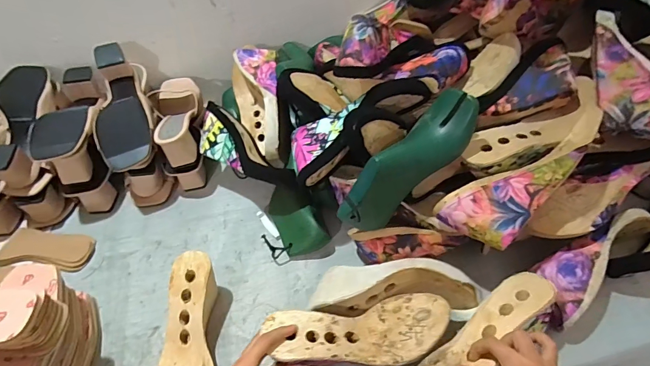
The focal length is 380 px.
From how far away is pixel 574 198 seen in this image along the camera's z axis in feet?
1.731

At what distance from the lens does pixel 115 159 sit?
0.628 m

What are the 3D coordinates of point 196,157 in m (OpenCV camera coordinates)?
(-0.227, -0.045, 0.675)

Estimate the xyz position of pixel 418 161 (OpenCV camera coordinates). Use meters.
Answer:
(0.125, -0.029, 0.508)

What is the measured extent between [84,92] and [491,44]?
29.59 inches

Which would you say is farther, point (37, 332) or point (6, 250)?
point (6, 250)

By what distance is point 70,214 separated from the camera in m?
0.729

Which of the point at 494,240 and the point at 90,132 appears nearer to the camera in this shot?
the point at 494,240

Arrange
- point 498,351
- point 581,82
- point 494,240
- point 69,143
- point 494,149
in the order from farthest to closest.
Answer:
point 69,143
point 581,82
point 494,149
point 494,240
point 498,351

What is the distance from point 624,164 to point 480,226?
246mm

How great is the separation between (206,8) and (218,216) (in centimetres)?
40.2

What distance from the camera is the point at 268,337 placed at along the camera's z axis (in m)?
0.455

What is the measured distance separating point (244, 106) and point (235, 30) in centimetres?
16.4

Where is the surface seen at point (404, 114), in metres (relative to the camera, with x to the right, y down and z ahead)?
(0.123, -0.106, 0.591)

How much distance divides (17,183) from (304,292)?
51.3 cm

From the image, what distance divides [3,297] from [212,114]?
0.384m

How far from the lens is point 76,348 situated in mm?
521

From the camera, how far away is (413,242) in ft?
1.866

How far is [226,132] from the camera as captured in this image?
2.167 feet

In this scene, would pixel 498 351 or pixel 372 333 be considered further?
pixel 372 333

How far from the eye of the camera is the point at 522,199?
1.559ft

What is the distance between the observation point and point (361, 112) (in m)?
0.523

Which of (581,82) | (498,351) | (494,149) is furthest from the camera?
(581,82)
